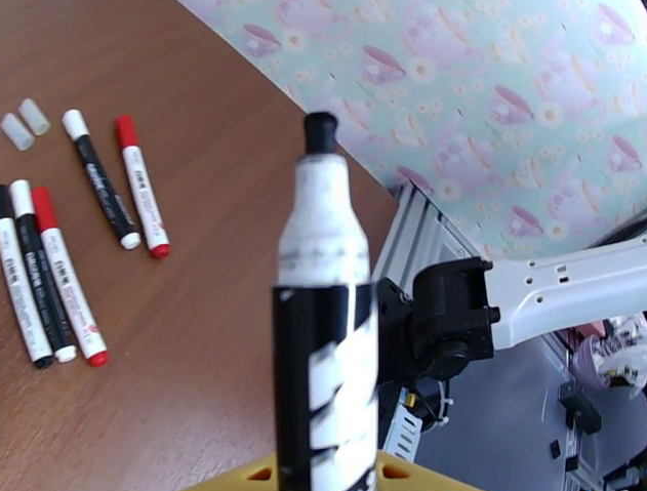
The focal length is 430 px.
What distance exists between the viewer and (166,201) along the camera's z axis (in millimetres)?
367

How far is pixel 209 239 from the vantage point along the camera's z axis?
378 mm

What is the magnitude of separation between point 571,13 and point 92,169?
569mm

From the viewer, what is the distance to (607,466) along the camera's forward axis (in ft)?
3.38

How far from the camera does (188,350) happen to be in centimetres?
31.7

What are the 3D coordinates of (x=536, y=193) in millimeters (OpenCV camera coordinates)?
(320, -79, 590)

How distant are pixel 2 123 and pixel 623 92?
2.341ft

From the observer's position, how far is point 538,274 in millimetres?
308

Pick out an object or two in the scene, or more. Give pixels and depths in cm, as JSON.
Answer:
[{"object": "fitted pen caps", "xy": [125, 130], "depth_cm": 35.6}, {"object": "uncapped black marker", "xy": [324, 334], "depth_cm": 5.4}]

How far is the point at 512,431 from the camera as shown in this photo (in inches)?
20.39

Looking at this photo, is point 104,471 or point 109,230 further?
point 109,230

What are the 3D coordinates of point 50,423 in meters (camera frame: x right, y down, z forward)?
(-0.182, 0.117, 0.222)

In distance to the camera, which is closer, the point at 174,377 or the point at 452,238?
the point at 174,377

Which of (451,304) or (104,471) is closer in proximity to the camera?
(104,471)

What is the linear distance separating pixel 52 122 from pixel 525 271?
428mm

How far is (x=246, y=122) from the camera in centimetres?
48.4

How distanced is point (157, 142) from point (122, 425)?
26.2cm

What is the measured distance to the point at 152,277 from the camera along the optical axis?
0.33 metres
